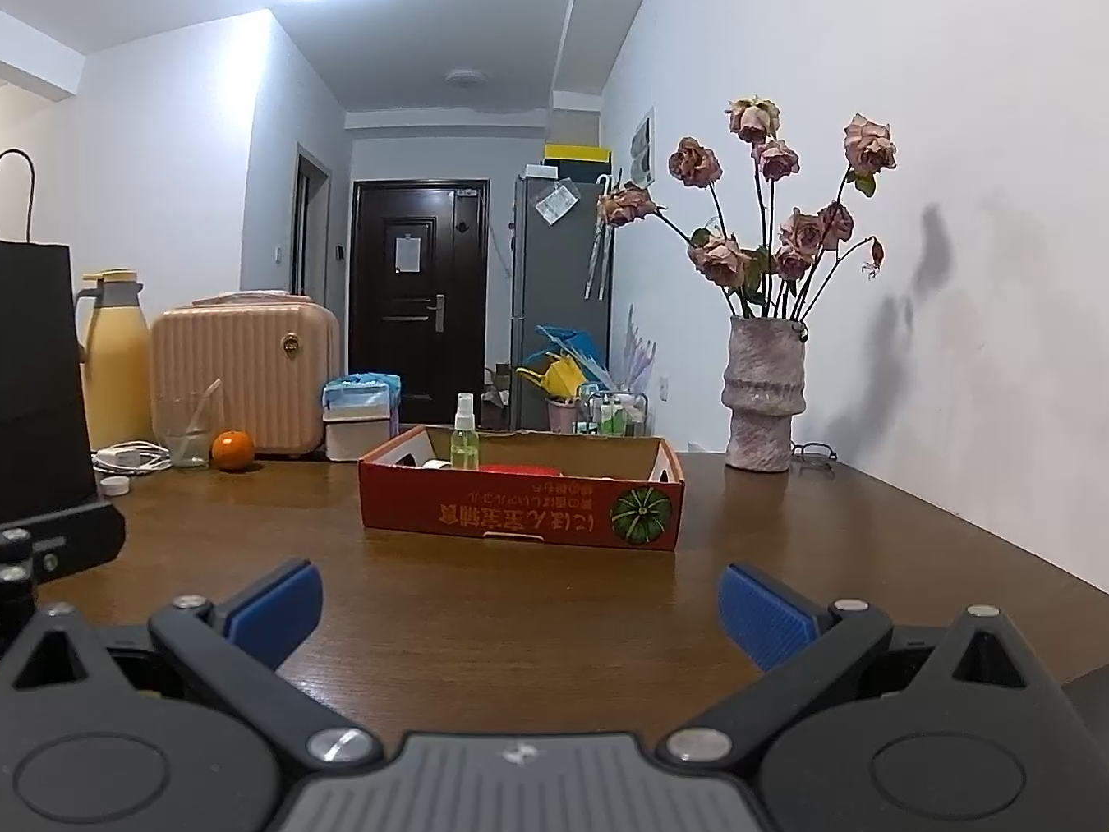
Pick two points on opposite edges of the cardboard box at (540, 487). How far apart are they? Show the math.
Actual size ≈ 32.1 cm
Endpoints: (359, 479), (682, 495)
Size in pixels = √((682 - 359)² + (495 - 479)²) = 323 px
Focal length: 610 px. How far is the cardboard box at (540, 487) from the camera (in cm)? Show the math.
Distance from the camera = focal length × actual size / size in pixels = 610 × 32.1 / 323 = 60.6 cm
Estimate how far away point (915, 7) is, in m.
0.631
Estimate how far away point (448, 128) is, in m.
4.742
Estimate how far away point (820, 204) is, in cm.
105.3
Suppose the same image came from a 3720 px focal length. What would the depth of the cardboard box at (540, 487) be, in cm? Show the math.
Distance from the camera = focal length × actual size / size in pixels = 3720 × 32.1 / 323 = 369.7 cm
